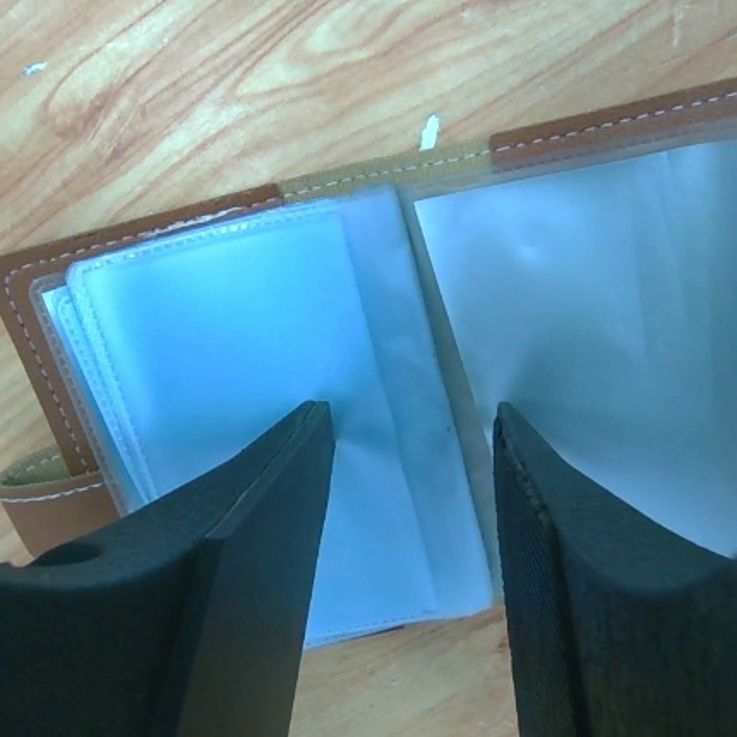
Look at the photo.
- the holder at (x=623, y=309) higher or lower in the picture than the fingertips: higher
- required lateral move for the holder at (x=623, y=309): right
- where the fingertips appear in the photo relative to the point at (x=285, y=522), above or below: above
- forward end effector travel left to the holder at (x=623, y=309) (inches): 0.5
